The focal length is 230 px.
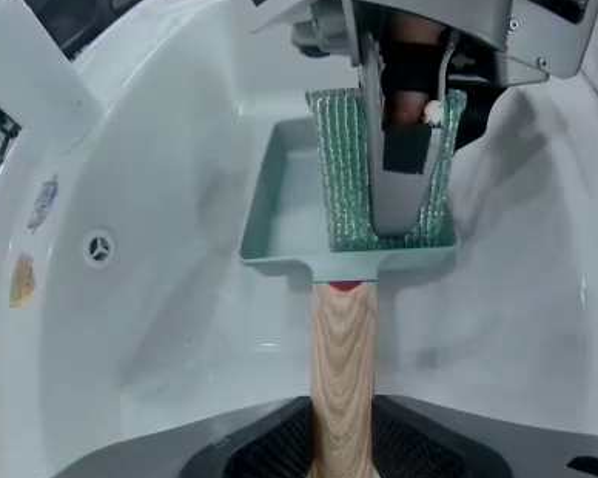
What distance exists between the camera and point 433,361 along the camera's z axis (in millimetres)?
147

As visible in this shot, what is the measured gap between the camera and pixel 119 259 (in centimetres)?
16.1

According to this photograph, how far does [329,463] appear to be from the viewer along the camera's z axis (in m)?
0.072

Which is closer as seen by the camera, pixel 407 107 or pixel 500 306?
pixel 407 107

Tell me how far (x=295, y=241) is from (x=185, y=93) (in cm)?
20.3

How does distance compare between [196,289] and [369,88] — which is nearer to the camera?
[369,88]

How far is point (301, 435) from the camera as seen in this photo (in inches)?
2.92

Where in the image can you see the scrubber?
[338, 168]

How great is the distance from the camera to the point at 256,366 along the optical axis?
0.173m

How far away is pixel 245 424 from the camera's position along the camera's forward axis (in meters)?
0.063

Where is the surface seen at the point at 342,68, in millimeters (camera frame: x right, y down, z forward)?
(47, -211, 261)

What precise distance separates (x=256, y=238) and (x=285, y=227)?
32 millimetres

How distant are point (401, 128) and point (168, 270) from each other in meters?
0.214

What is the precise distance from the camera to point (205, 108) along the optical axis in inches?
10.21

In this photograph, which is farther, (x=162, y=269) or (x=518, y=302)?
(x=162, y=269)

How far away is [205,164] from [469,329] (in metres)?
0.307

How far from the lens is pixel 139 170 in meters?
0.184

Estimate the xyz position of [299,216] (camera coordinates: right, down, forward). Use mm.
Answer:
(1, -19, 202)
